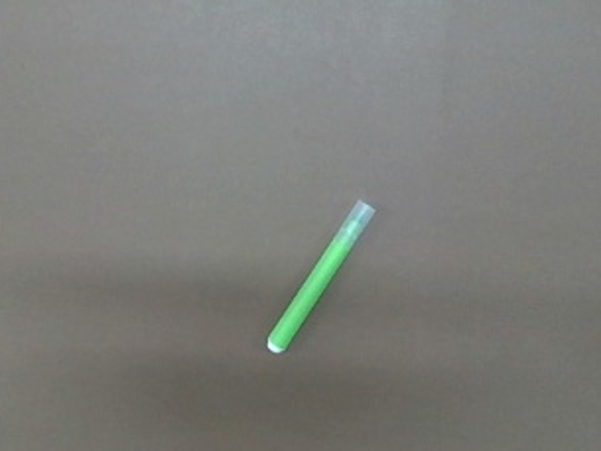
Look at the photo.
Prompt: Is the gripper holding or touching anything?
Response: No gripper is visible in the photo, and nothing can be seen being held or touched.

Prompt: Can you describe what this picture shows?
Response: A slim green pen-like object with a clear cap-like section at one end and a white tip at the other lies diagonally on a plain grayish-brown surface.

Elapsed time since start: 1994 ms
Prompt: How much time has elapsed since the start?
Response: 1994 ms have elapsed since the start.

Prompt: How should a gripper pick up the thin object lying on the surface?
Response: Close the jaws gently across its narrow width near the middle, lined up with its diagonal tilt.

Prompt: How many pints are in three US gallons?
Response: 24 pints

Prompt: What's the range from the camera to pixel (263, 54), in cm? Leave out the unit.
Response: 55.5

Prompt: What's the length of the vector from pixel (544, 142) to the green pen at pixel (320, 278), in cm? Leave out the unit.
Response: 19.1

